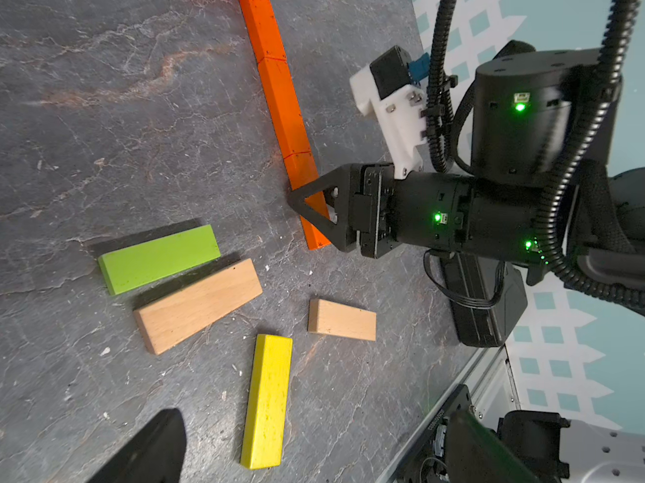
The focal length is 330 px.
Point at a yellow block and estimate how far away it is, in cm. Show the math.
Pixel: (274, 347)
Opposite edges: (249, 400), (285, 405)
Span in the image = sqrt((285 - 249)^2 + (405 - 400)^2) = 36 px
Real span ≈ 3.0 cm
Depth = focal length * real span / span in the image = 330 * 3.0 / 36 = 27.5 cm
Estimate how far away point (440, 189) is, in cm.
25.2
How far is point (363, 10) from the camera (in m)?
0.496
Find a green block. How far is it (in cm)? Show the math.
Pixel: (137, 265)
Opposite edges: (104, 276), (215, 237)
Span in the image = sqrt((215 - 104)^2 + (276 - 237)^2) = 118 px
Real span ≈ 7.5 cm
Depth = focal length * real span / span in the image = 330 * 7.5 / 118 = 21.0 cm
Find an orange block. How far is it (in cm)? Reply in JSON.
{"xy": [274, 68], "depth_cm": 32.3}
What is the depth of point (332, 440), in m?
0.314
